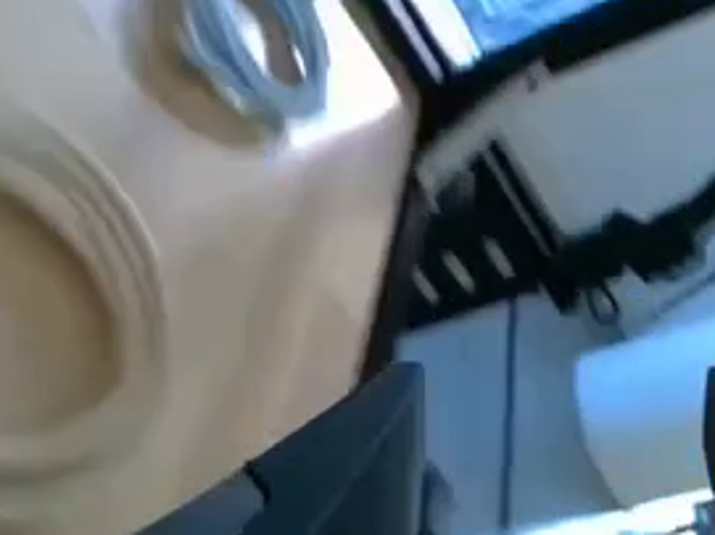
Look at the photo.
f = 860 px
Input: Quick one: depth of the spot at pixel [64, 380]? Answer in a sentence.
Output: The camera is 34.4 centimetres from the spot at pixel [64, 380].
Input: Guess how far the spot at pixel [676, 417] is from the lens. Answer in a sentence.
Output: That's 342.4 centimetres.
Input: depth of the spot at pixel [93, 533]
Tell me briefly.
Output: 33.3 centimetres from the camera.
Input: Guess how far the spot at pixel [125, 59] is from the lens. Tell me briefly.
Output: Looks like 43.9 centimetres.
